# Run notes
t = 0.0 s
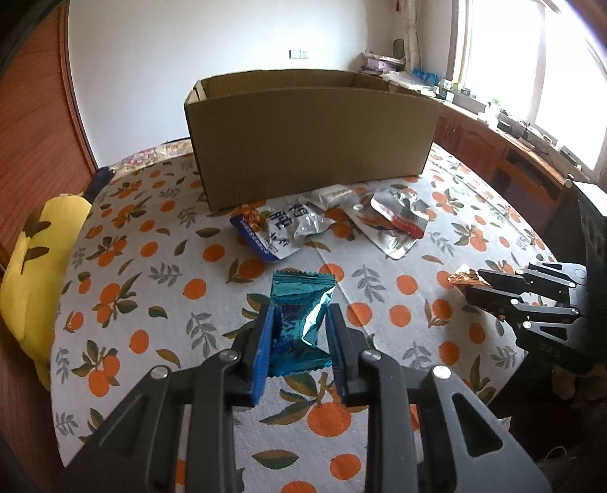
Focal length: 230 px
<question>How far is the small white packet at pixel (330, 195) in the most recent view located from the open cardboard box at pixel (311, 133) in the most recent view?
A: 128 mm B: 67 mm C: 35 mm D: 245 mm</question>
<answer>B</answer>
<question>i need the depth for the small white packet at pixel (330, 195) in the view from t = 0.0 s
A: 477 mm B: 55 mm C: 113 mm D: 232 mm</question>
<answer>D</answer>
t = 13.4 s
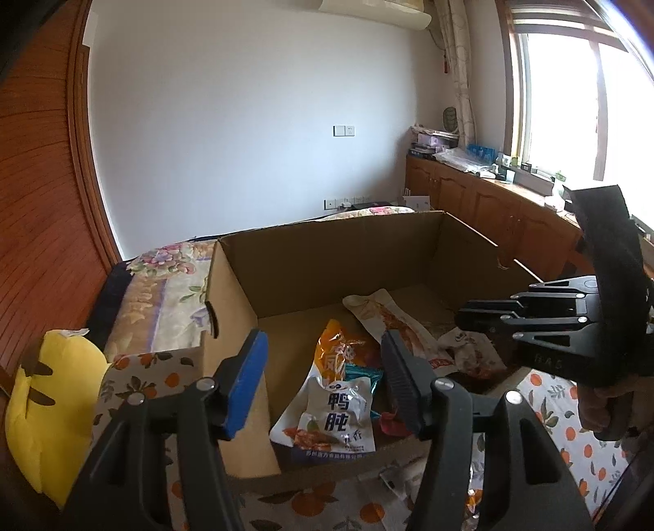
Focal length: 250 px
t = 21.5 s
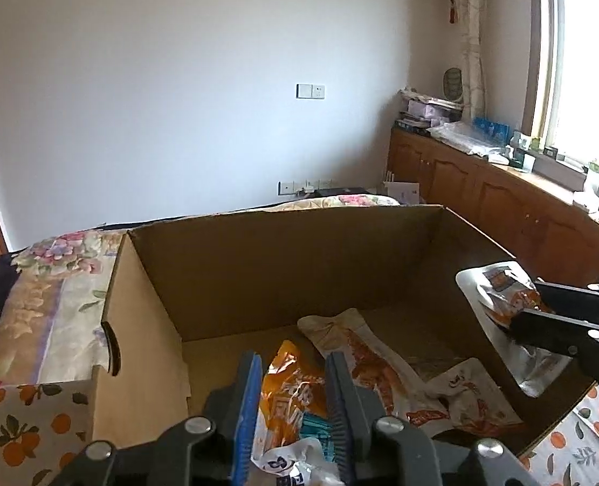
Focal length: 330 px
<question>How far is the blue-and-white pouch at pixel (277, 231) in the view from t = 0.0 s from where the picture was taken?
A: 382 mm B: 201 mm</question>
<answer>B</answer>
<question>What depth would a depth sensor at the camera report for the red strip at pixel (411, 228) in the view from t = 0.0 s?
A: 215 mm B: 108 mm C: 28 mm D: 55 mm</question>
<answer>A</answer>
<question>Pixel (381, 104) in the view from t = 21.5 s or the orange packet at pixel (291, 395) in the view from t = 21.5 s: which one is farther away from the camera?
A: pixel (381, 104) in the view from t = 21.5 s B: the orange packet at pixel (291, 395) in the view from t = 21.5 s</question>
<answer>A</answer>
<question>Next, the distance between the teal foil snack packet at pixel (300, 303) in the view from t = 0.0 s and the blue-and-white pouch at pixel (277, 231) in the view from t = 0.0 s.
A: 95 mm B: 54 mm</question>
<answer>A</answer>
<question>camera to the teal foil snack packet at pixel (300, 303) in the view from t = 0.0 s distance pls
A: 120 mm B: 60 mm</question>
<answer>A</answer>
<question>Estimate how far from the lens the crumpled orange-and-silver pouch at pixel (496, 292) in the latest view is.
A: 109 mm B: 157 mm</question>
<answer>B</answer>
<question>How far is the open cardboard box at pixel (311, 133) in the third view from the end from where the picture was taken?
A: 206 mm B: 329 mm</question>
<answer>A</answer>
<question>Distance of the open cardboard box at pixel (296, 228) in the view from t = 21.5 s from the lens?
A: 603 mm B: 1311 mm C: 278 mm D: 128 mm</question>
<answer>C</answer>
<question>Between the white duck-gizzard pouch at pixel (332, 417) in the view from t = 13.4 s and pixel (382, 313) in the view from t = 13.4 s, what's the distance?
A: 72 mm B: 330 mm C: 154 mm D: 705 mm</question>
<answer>C</answer>
